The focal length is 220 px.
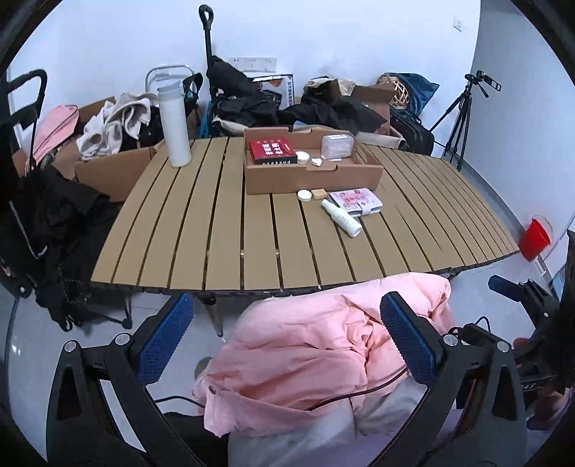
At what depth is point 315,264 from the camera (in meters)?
0.351

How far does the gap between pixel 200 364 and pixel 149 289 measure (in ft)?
1.610

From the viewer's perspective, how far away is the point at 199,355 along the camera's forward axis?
2.076 feet

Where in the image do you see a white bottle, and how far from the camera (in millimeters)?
(341,217), 396 millimeters

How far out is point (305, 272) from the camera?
13.31 inches

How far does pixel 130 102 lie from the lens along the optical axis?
1.678ft

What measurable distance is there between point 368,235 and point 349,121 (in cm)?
49.3

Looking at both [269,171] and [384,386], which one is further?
[269,171]

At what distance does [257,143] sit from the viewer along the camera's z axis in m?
0.549

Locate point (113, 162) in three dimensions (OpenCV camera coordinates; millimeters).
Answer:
(-584, -227, 562)

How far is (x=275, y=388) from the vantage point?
0.655 ft

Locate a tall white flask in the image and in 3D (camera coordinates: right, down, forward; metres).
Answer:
(174, 122), at (-0.260, -0.251, 0.432)

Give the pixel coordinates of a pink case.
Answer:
(356, 202)

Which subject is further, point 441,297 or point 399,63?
point 399,63

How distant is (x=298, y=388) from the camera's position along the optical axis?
19.5 centimetres

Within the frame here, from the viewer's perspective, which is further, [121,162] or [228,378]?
[121,162]

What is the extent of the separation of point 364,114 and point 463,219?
47.5cm

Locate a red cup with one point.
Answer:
(536,238)

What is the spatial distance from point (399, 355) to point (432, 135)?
1.132 m

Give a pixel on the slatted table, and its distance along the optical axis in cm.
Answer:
[223,230], 38.2 cm

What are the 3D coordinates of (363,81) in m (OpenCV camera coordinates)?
(0.432, -0.814, 0.970)

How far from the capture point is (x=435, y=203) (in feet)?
1.674

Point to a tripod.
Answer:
[464,115]
